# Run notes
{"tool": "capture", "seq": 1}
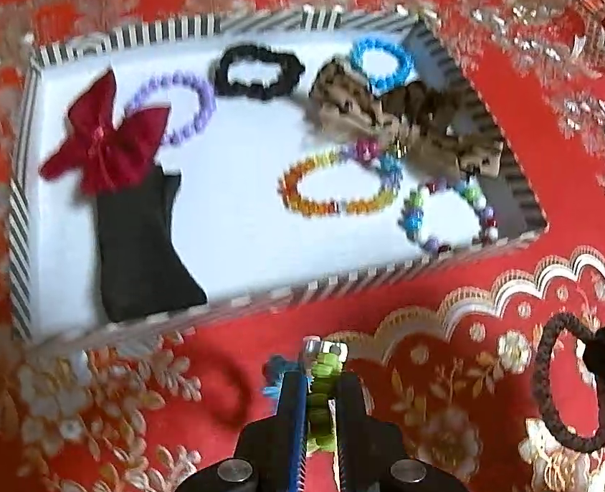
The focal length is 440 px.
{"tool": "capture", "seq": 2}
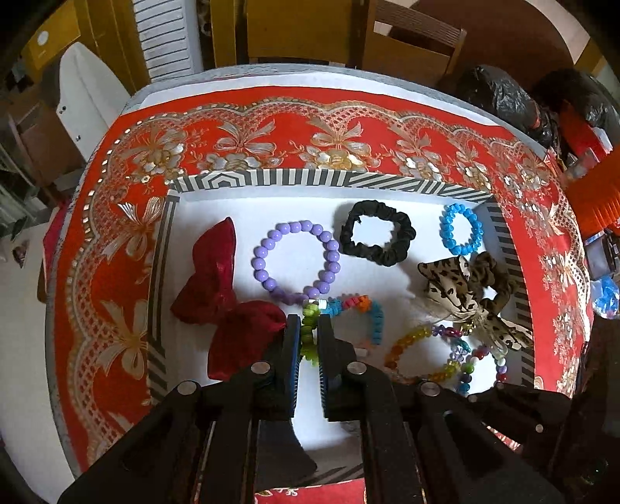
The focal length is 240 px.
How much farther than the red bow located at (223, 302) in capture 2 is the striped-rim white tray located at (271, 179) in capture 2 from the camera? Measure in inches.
1.5

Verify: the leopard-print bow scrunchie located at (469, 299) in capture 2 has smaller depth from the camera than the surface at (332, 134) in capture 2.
yes

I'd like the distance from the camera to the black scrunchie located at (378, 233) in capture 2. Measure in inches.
8.1

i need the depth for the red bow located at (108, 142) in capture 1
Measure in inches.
9.4

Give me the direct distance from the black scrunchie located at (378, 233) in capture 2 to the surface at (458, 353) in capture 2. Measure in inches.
5.3

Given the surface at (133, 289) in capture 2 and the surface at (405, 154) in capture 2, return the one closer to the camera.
surface at (133, 289) in capture 2

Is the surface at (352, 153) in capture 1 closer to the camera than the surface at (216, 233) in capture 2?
no

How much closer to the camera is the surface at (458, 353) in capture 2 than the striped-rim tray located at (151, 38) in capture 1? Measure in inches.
5.0

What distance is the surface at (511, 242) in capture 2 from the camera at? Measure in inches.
7.4

